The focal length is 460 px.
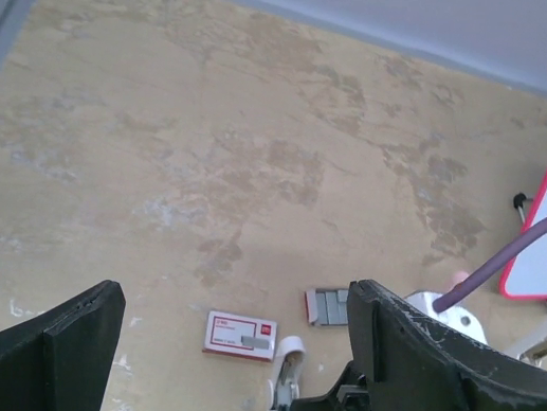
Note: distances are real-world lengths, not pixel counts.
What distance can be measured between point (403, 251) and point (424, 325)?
1.516 feet

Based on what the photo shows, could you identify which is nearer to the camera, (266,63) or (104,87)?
(104,87)

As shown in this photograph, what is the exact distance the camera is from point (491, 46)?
714 mm

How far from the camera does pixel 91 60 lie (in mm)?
547

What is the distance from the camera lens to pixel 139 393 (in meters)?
0.41

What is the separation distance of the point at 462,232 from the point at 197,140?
0.35 m

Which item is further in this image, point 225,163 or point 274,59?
point 274,59

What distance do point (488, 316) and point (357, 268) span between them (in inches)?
6.74

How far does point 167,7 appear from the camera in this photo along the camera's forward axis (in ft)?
2.02

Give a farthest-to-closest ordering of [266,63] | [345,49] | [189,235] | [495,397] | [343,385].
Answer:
[345,49], [266,63], [189,235], [343,385], [495,397]

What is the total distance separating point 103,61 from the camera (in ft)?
1.81

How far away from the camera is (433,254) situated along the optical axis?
0.56 metres

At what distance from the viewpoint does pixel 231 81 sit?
58.9 cm

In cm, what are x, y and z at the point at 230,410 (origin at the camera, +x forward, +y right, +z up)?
(42.2, -4.1, -19.2)

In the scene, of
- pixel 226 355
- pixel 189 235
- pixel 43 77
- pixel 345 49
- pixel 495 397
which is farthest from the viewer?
pixel 345 49

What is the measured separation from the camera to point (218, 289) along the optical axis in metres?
0.47

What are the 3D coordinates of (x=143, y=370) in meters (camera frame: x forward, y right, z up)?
(0.416, -0.121, -0.153)

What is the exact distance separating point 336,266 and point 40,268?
12.12 inches

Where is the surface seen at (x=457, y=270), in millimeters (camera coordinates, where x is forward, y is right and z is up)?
(556, 224, -80)

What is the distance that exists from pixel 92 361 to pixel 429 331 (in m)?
0.09

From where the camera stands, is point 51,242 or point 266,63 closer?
point 51,242

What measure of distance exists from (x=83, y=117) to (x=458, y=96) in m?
0.53

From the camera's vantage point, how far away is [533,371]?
3.10 inches
